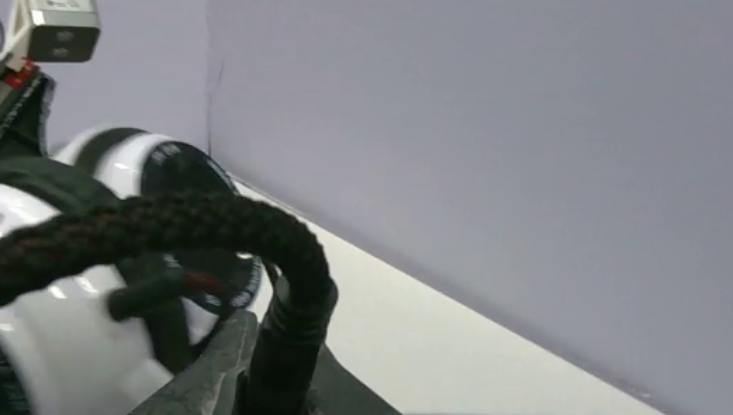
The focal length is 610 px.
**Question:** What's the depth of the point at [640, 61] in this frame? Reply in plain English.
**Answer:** Looking through the camera, the point at [640, 61] is about 58.7 centimetres away.

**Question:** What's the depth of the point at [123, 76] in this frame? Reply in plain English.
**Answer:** Looking through the camera, the point at [123, 76] is about 84.8 centimetres away.

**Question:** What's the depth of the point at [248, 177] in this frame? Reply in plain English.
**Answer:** Looking through the camera, the point at [248, 177] is about 99.1 centimetres away.

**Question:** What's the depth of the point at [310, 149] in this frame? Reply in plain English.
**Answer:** Looking through the camera, the point at [310, 149] is about 87.9 centimetres away.

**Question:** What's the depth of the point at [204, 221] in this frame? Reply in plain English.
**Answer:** Looking through the camera, the point at [204, 221] is about 6.9 centimetres away.

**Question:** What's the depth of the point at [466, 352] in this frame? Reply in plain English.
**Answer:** Looking through the camera, the point at [466, 352] is about 71.0 centimetres away.

